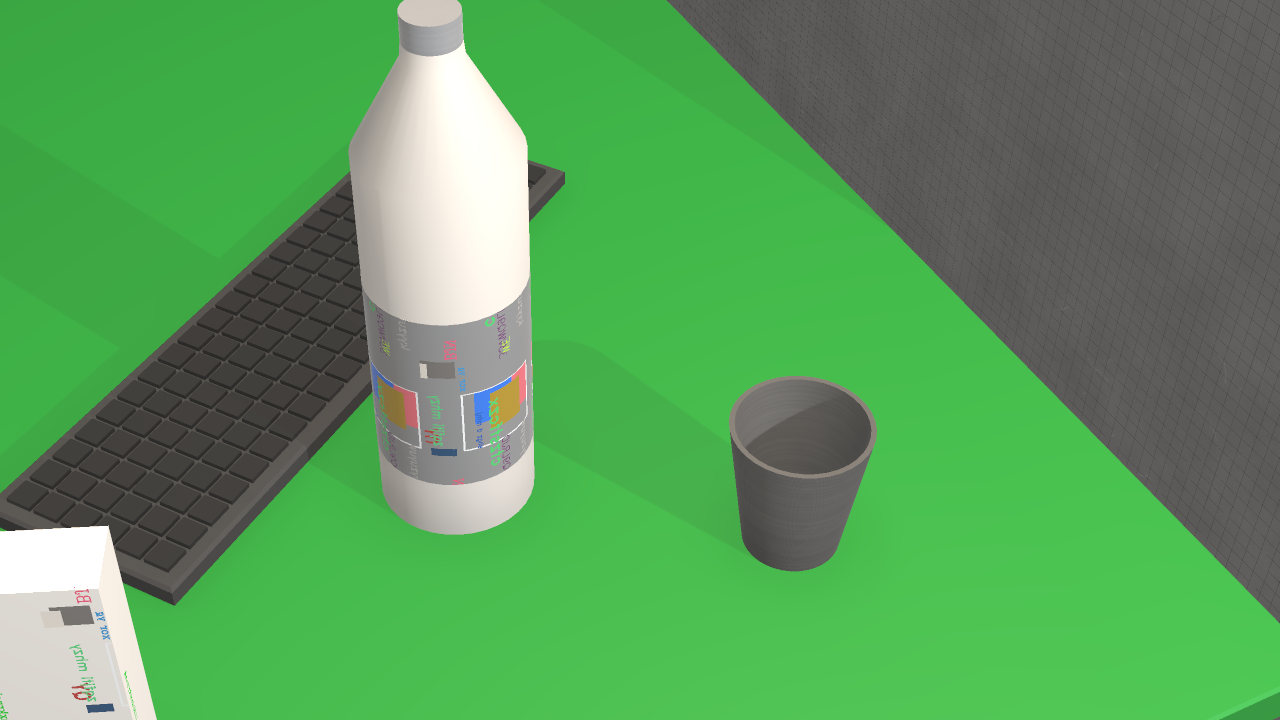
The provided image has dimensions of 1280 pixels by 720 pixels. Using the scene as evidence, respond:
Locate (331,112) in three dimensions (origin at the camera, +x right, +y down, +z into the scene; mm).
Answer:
(-225, -181, 1330)

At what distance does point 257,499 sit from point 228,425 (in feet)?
0.198

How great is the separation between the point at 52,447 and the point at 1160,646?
0.628m

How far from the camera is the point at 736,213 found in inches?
49.25

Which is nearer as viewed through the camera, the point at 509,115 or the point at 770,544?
the point at 509,115

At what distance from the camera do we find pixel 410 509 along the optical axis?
101.9 centimetres

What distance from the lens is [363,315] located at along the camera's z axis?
114.0 centimetres

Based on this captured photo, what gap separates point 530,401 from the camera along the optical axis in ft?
3.294

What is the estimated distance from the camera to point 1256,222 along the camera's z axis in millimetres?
1071

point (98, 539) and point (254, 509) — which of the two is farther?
point (254, 509)

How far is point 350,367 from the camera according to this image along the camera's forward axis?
1.100 metres

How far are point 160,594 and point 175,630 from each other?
0.023 m

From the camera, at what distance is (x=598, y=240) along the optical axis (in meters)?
1.225

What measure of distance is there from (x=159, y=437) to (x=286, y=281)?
152 mm

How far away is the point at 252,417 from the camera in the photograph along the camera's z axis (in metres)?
1.065

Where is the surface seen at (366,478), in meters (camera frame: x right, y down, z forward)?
(-0.158, 0.069, 1.054)
